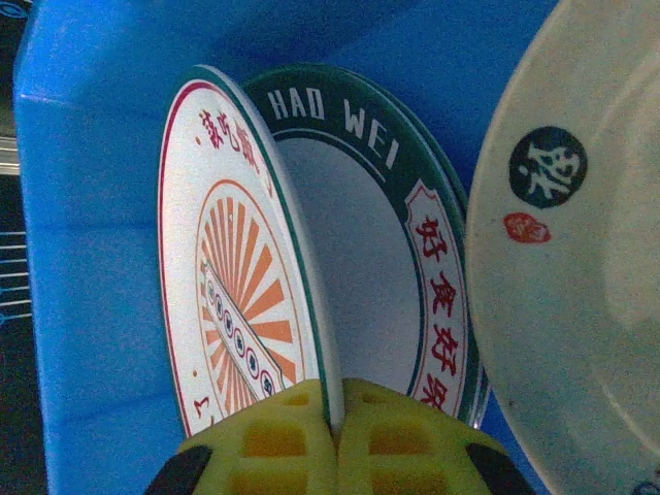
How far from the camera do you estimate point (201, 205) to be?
0.554 feet

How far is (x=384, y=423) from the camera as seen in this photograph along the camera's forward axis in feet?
0.231

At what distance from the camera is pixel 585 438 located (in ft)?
0.285

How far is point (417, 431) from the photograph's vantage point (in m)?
0.070

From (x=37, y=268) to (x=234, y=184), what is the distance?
0.122 m

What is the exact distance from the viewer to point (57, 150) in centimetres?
19.0

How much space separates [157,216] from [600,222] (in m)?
0.202

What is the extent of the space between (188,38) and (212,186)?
0.052 meters

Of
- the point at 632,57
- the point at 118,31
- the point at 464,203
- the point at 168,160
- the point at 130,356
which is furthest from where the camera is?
the point at 130,356

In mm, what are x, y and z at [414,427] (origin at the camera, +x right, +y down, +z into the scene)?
(14, 31, 70)

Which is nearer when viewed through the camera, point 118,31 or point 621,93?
point 621,93

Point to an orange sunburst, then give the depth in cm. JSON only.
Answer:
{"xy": [221, 299], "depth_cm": 17.2}

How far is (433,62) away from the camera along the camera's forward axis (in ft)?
0.420

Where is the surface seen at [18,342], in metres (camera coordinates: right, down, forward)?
(-0.413, 0.120, 0.526)

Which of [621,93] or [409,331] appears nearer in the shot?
[621,93]

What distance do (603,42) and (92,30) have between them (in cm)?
15.0

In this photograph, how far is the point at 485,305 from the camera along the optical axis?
0.096 metres

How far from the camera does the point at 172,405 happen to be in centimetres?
22.3
